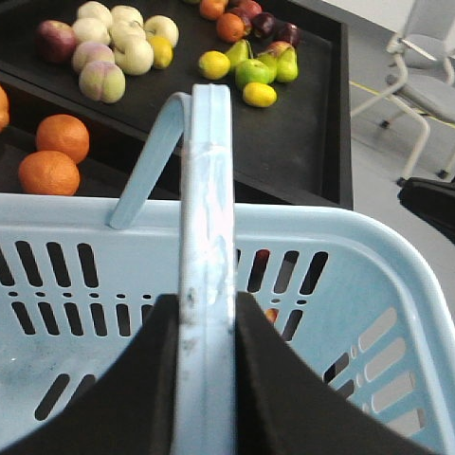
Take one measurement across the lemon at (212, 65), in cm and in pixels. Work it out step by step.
Actual span ≈ 7.1 cm
Opposite edges: (198, 65), (229, 65)
Apparent span = 229 - 198 = 31 px
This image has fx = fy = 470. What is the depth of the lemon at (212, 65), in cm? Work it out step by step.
Depth = focal length × actual span / apparent span = 470 × 7.1 / 31 = 107.6 cm
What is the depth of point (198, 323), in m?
0.10
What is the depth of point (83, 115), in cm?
69.5
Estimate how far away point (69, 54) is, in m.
0.92
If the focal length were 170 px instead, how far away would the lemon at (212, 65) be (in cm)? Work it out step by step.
Depth = focal length × actual span / apparent span = 170 × 7.1 / 31 = 38.9 cm
